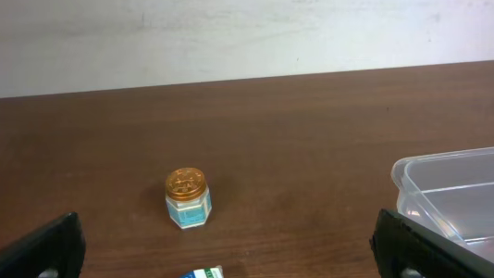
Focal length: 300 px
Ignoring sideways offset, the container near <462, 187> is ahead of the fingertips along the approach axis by 11 centimetres.
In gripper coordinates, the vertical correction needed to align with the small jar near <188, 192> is 11 centimetres down.
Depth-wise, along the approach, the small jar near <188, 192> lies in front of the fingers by 15 centimetres.
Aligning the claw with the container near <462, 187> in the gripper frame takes 18 centimetres to the right and 7 centimetres down.
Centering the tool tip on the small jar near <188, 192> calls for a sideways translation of 4 centimetres to the left.
